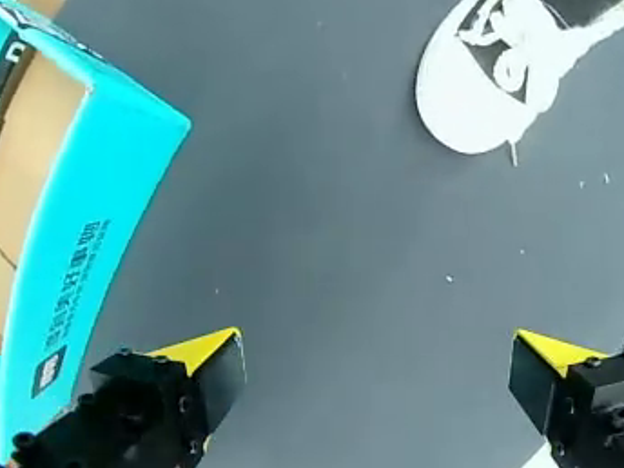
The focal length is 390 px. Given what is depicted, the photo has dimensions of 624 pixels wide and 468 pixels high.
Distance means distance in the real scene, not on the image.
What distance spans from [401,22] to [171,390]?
0.987 ft

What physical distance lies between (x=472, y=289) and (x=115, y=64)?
37.3 cm

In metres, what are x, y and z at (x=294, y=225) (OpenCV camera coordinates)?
(-0.014, -0.006, 0.302)

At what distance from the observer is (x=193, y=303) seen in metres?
0.32

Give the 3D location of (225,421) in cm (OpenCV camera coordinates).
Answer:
(-9.0, 18.3, 33.8)

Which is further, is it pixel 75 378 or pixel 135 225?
pixel 75 378

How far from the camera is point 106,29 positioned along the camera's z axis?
28.6 centimetres

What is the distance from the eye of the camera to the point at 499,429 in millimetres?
326

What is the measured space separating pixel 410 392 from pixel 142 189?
0.936 ft

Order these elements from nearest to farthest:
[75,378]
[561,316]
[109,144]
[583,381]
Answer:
[583,381], [109,144], [561,316], [75,378]

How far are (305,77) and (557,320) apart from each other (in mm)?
316

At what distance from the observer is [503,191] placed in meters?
0.29

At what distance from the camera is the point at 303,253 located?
0.30 m

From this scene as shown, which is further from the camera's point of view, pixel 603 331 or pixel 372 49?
pixel 603 331

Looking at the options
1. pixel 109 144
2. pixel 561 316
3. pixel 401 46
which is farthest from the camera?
pixel 561 316

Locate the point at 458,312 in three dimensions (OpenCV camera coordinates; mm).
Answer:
(122, 69, 306)

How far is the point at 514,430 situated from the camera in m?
0.33

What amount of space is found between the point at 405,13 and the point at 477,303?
0.25 metres

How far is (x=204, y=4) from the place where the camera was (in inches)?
10.96

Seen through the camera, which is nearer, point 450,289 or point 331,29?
point 331,29

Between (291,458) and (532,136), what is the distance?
38.0 cm

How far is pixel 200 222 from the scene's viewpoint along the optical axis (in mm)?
307

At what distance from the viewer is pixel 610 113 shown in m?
0.27
